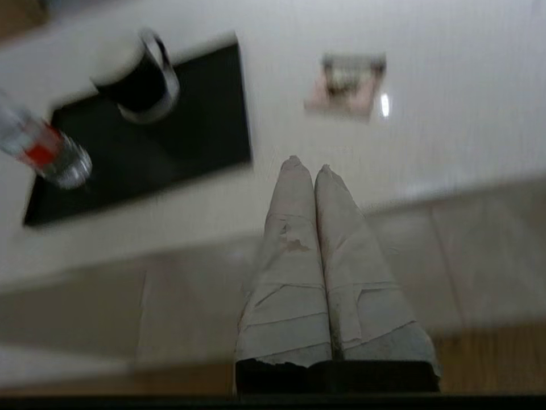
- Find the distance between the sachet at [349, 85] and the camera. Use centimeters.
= 46.3
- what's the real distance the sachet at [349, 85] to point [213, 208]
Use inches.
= 9.1
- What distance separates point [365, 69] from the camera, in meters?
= 0.464
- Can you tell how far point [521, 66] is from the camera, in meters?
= 0.396
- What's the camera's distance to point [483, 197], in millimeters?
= 365
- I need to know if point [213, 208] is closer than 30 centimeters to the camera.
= nope
